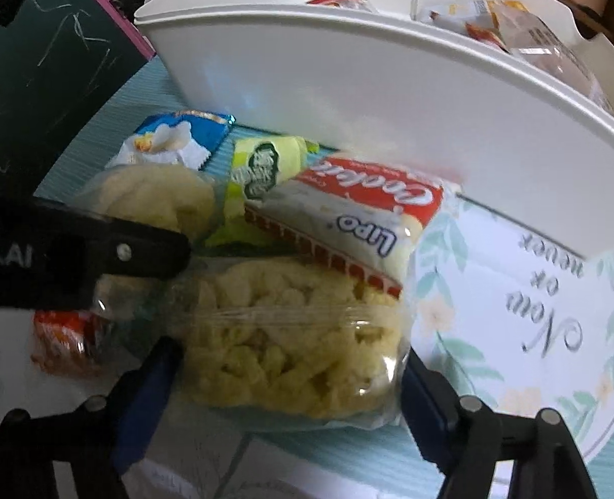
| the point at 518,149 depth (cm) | 10 |
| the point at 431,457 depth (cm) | 7 |
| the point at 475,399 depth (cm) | 7 |
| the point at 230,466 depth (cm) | 10 |
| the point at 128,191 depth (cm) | 12 |
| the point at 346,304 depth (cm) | 9 |
